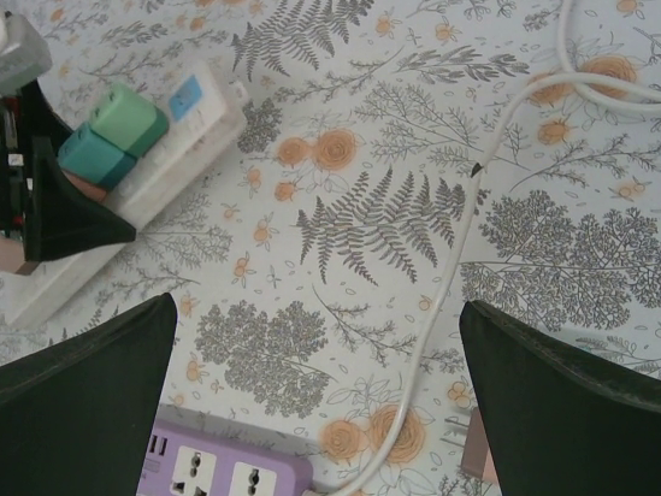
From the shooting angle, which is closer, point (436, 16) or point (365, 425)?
point (365, 425)

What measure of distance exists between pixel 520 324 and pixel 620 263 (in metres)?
0.245

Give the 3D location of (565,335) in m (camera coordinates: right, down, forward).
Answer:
(0.156, 0.058, 0.315)

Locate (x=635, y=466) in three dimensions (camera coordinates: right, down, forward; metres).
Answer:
(0.043, 0.031, 0.067)

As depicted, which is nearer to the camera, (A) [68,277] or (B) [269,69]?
(A) [68,277]

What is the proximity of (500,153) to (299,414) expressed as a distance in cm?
25.3

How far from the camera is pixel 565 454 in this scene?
0.086 m

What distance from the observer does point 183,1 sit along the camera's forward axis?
0.552 metres

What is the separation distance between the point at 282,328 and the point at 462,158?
19.9 cm

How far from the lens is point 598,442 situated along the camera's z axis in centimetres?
7.5

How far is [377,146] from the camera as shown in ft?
1.332

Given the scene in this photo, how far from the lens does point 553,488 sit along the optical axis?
3.56 inches

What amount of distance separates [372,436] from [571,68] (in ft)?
1.012

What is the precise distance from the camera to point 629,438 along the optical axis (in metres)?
0.068

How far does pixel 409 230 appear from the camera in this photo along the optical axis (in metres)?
0.374

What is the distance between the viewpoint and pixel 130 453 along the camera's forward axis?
0.379 feet

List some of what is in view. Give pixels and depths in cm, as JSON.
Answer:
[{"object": "strip", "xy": [195, 142], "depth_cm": 37.7}, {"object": "green plug", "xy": [128, 119], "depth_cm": 36.9}]

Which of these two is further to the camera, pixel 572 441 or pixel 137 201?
pixel 137 201
